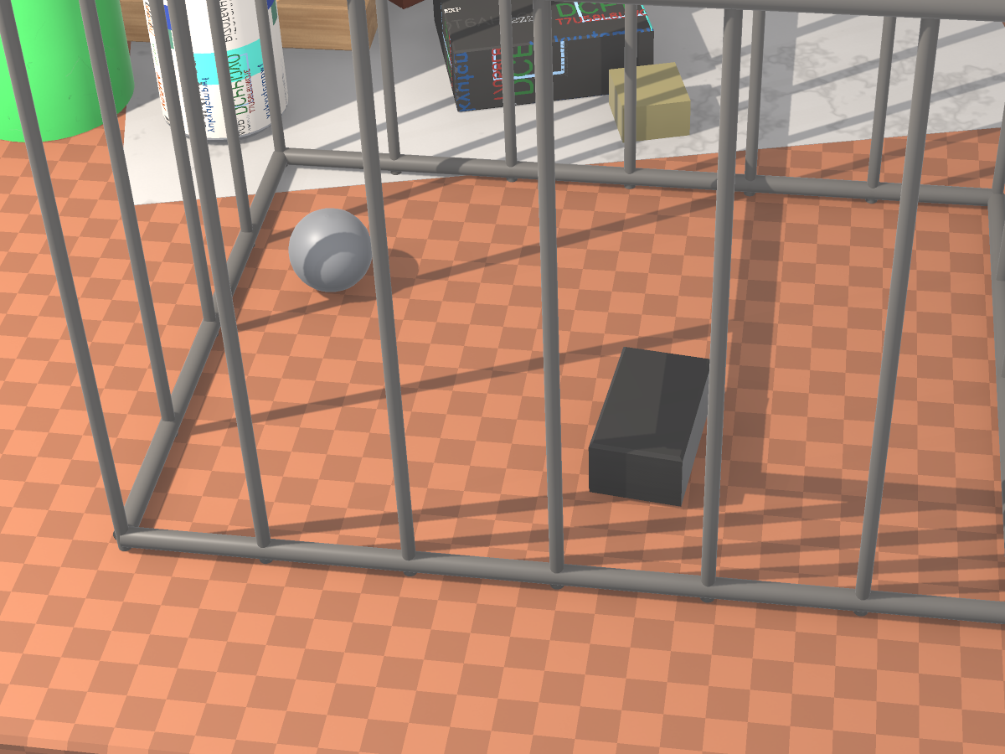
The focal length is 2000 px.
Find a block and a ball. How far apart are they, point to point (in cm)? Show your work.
Block: pixel (650, 426), depth: about 65.4 cm
Ball: pixel (330, 250), depth: about 72.9 cm
Difference in the image plane: about 12.7 cm
Depth difference = 72.9 - 65.4 = 7.5 cm
Distance = sqrt(difference in the image plane^2 + depth difference^2) = sqrt(12.7^2 + 7.5^2) = 14.7 cm
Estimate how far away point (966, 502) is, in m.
0.654
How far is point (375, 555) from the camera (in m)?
0.635
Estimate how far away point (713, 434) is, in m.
0.578
